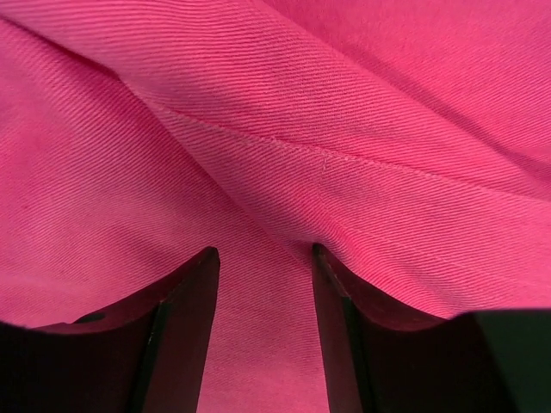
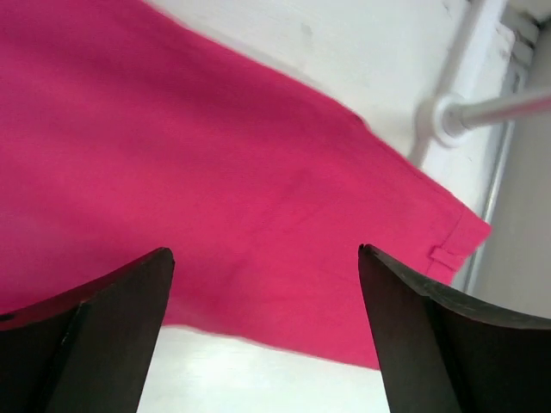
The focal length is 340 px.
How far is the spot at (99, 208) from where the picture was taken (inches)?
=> I'd estimate 9.8 inches.
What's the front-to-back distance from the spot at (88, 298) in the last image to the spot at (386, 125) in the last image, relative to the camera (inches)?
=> Close to 10.2 inches.
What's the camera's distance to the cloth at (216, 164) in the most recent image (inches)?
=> About 10.8 inches.
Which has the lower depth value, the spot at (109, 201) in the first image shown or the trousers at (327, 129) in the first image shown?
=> The trousers at (327, 129) in the first image shown is the nearer one.
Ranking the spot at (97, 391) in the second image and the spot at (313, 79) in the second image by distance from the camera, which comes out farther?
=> It's the spot at (313, 79) in the second image.
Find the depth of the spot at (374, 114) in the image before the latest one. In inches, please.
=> The depth is 5.2 inches.
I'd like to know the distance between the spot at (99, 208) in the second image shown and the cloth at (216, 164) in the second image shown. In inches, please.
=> I'd say 3.7 inches.
